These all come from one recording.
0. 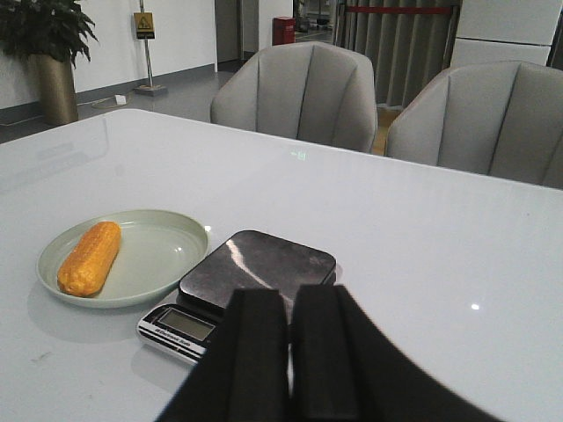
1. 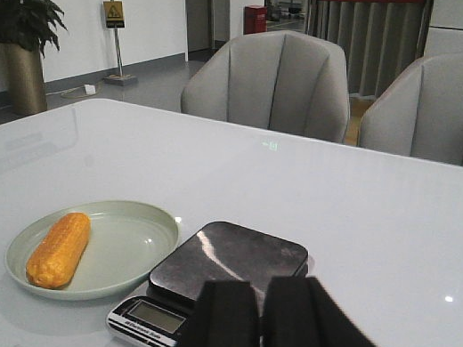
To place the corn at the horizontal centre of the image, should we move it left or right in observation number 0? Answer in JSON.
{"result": "right"}
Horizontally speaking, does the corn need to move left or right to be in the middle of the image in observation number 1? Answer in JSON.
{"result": "right"}
